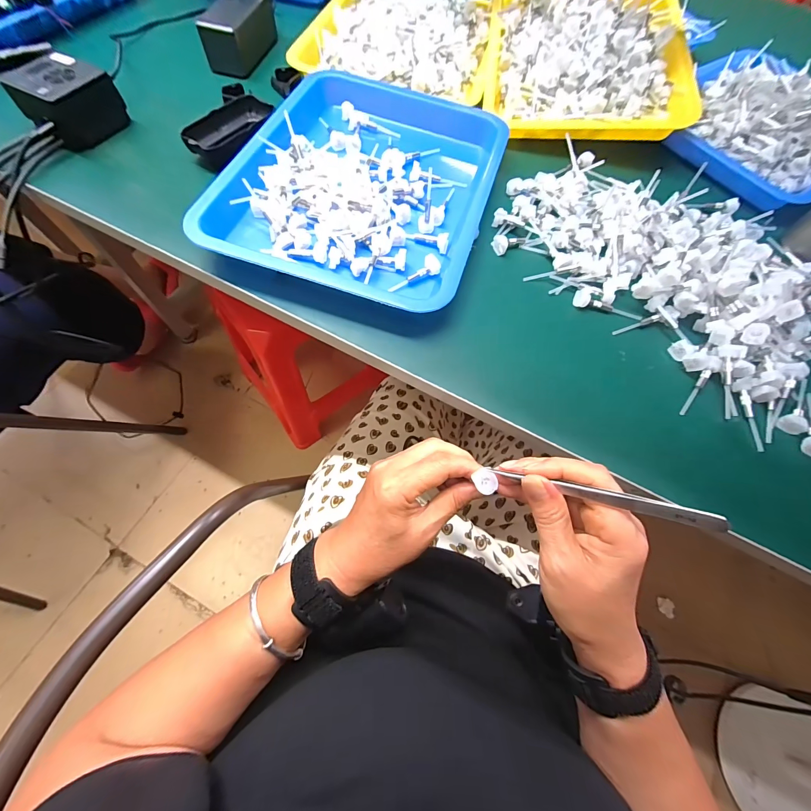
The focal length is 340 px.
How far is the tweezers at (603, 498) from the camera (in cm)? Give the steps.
Opposite edges: (471, 479), (727, 520)
Physical size across the view ≈ 15.6 cm
Size in the image = √((727 - 471)² + (520 - 479)²) = 259 px
Depth = focal length · physical size / size in the image = 340 · 15.6 / 259 = 20.5 cm
